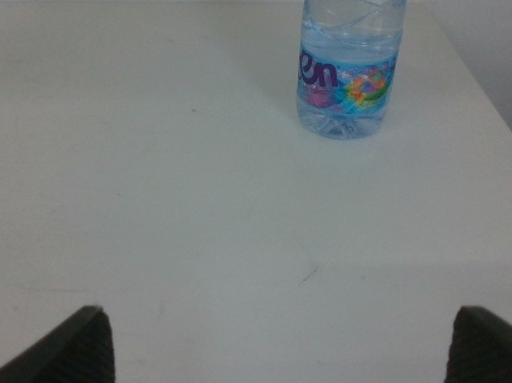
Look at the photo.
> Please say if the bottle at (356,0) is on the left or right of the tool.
Right!
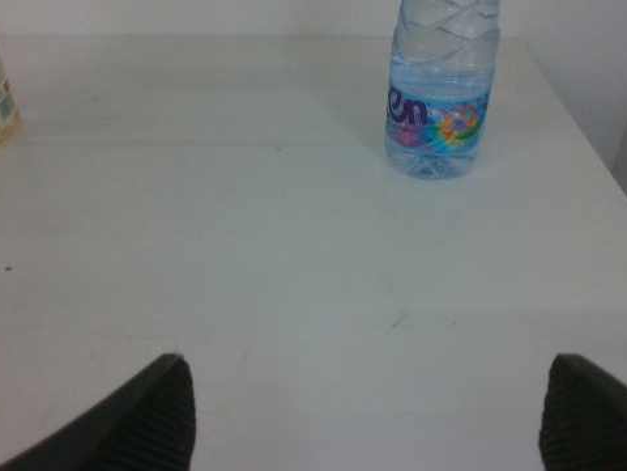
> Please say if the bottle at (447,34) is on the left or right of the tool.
Right!
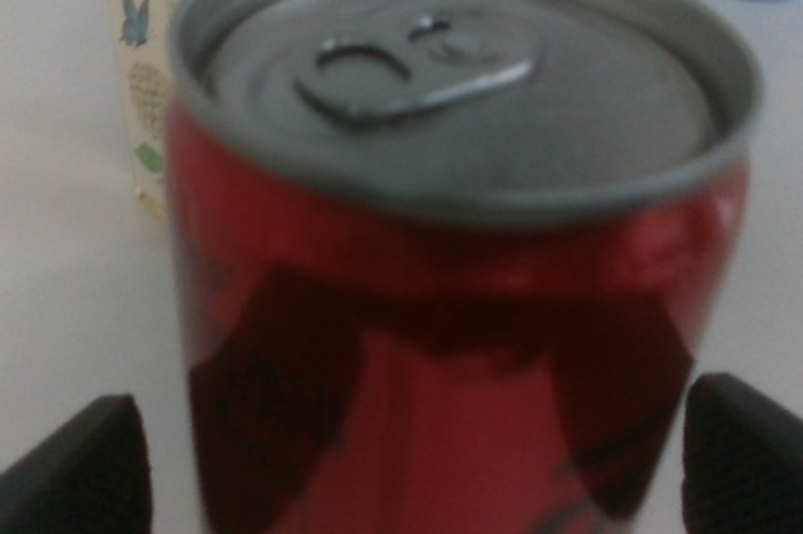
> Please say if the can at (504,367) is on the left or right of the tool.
Right!
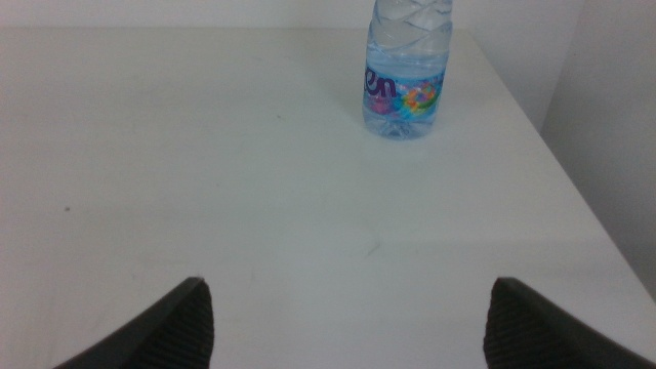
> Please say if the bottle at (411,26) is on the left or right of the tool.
Right!
